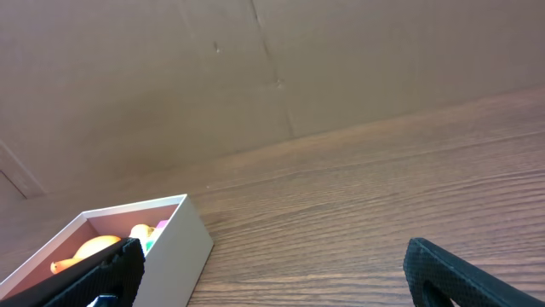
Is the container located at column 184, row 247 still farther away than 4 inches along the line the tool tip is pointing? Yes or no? yes
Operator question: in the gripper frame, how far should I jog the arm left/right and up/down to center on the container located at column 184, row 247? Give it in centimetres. left 10.4 centimetres; down 17.0 centimetres
